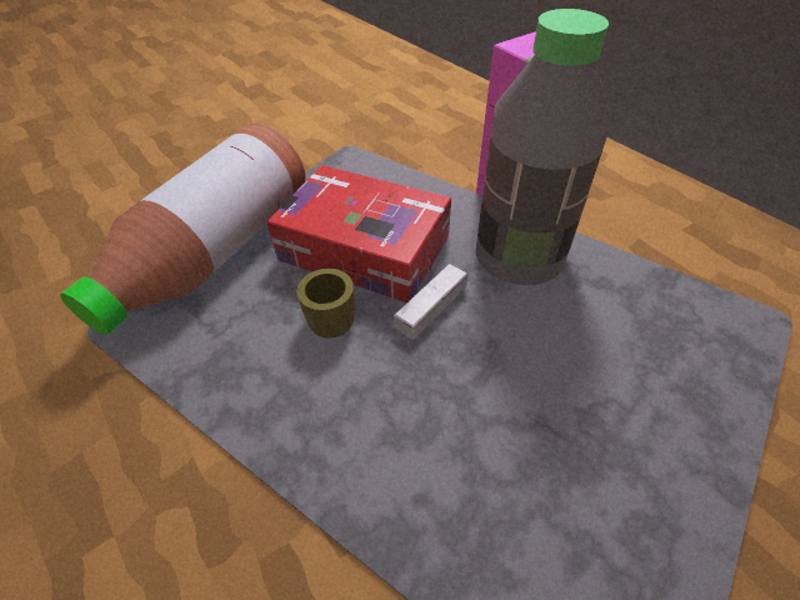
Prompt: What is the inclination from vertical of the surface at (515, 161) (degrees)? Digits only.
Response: 1

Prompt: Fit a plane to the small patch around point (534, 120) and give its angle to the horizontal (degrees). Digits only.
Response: 60

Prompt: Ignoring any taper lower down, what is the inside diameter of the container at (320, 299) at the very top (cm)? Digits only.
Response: 2.2

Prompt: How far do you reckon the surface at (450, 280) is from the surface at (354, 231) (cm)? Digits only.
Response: 6.3

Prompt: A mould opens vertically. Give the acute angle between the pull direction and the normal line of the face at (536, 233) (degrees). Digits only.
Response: 90

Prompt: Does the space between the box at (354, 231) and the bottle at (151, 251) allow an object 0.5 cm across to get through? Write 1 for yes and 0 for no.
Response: 1

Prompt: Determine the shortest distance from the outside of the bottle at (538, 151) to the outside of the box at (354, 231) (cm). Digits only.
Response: 2.0

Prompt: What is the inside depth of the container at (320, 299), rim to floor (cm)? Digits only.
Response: 2.3

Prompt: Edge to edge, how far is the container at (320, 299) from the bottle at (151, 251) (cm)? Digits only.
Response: 5.8

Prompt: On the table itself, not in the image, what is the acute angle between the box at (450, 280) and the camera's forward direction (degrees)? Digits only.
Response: 41

